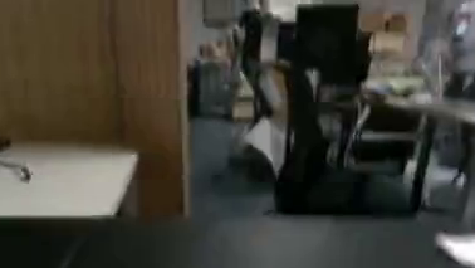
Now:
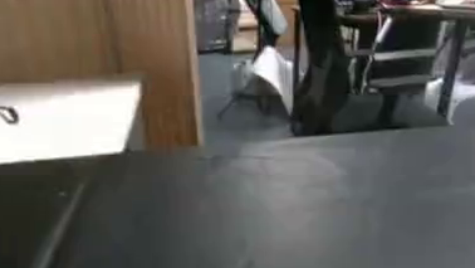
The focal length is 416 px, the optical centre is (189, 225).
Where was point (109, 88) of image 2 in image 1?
[110, 156]
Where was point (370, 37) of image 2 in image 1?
[351, 122]
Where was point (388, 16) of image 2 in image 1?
[367, 107]
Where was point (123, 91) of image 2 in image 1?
[121, 160]
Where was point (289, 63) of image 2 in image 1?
[282, 135]
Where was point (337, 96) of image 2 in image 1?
[314, 175]
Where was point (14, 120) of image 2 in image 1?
[26, 177]
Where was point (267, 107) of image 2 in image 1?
[259, 173]
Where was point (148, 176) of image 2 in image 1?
[131, 239]
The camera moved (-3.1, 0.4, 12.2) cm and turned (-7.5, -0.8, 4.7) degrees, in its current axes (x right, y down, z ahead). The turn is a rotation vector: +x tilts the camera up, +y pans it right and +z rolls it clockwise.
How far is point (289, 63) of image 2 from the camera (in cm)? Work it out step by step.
Same point in image 1: (282, 135)
Lens distortion: small
With the camera's turn undone = (282, 135) rotated by (7.5, 0.8, -4.7) degrees = (282, 68)
Parallax in x = 282 - 289 = -7 px, too small to triangulate
Estimated depth ≈ 324.6 cm
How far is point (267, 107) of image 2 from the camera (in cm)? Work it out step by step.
Same point in image 1: (259, 173)
Lens distortion: small
With the camera's turn undone = (259, 173) rotated by (7.5, 0.8, -4.7) degrees = (260, 110)
Parallax in x = 260 - 267 = -7 px, too small to triangulate
Estimated depth ≈ 342.2 cm
